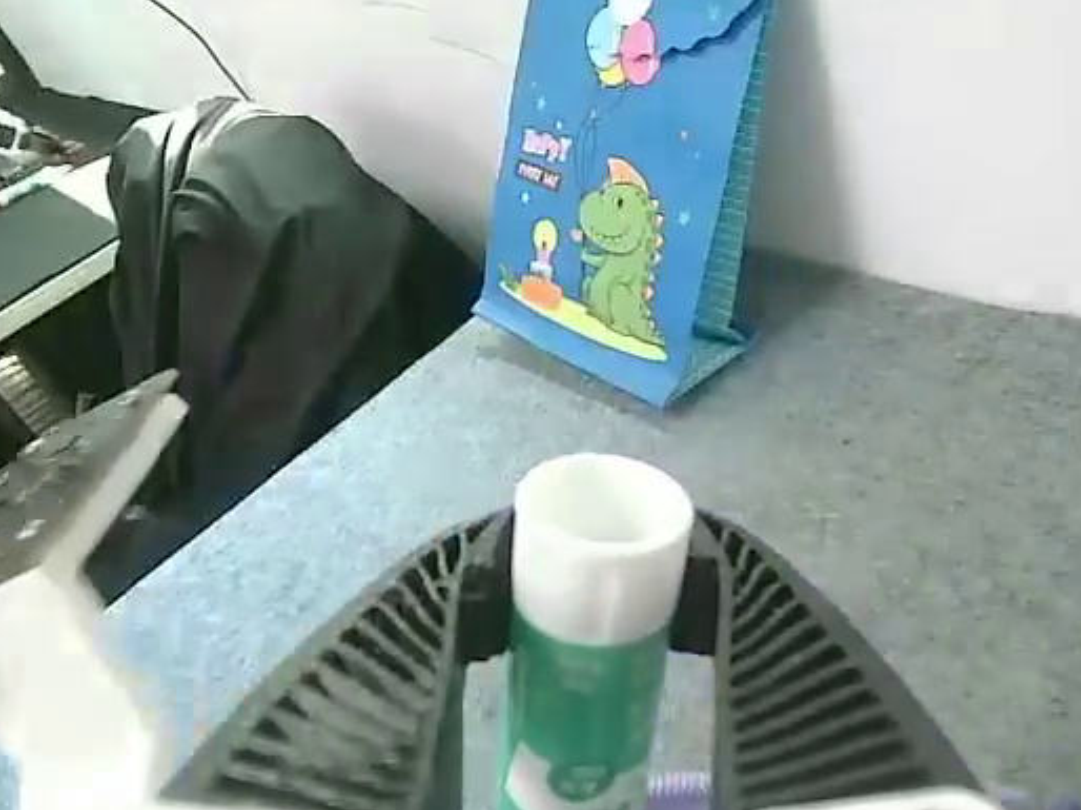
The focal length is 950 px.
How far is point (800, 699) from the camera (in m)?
0.091
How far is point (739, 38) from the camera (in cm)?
49.9
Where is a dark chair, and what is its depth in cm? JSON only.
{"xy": [230, 266], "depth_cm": 75.9}
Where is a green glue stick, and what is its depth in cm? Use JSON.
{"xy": [585, 667], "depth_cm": 11.4}
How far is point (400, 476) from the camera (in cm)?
57.4
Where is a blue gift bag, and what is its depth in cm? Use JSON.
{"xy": [644, 142], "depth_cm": 54.5}
